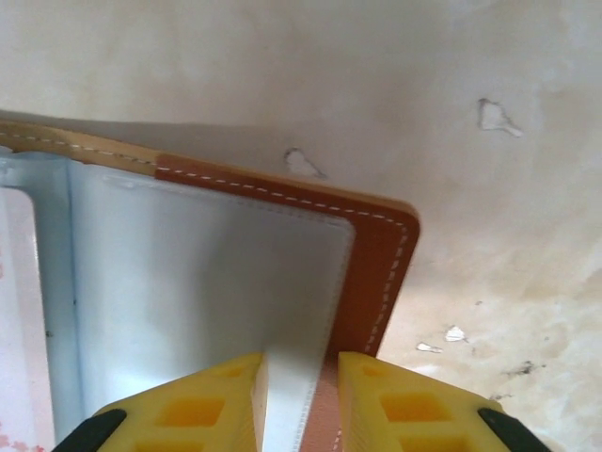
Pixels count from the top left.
range to the spot at pixel [389, 113] (cm):
9
viewer distance to the spot at pixel [530, 137] (cm):
10
the spot at pixel [368, 144] depth value (cm):
9
distance from camera to the spot at pixel [381, 135] (cm):
9
depth at the spot at pixel [493, 330] (cm):
13
depth to the spot at pixel [498, 131] (cm):
10
range to the spot at pixel [452, 195] (cm):
10
the spot at pixel [381, 135] to the spot at pixel [530, 137] straight line (cm):
4
